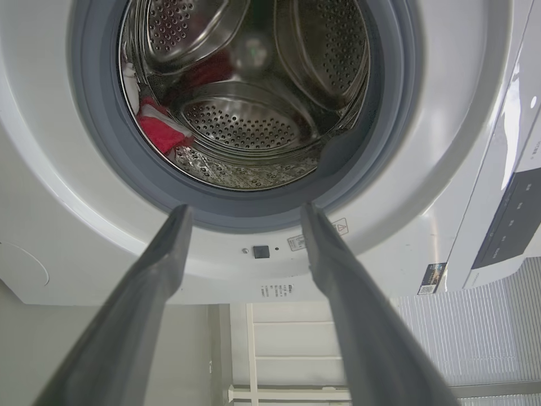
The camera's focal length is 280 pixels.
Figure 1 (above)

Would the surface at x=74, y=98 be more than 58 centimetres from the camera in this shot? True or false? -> False
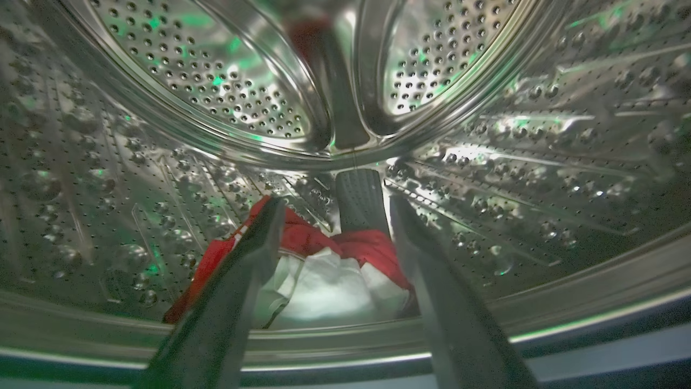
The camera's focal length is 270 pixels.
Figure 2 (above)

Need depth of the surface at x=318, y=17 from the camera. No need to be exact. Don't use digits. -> Twenty-seven centimetres
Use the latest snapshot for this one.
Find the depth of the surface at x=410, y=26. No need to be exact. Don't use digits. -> Twenty-eight centimetres
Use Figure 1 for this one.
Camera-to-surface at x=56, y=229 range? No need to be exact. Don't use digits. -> Thirty-five centimetres
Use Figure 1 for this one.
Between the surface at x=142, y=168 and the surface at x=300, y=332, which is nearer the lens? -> The surface at x=142, y=168
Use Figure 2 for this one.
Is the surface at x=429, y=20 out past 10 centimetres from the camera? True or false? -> True
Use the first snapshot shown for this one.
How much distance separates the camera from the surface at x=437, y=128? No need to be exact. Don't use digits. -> Twenty-nine centimetres
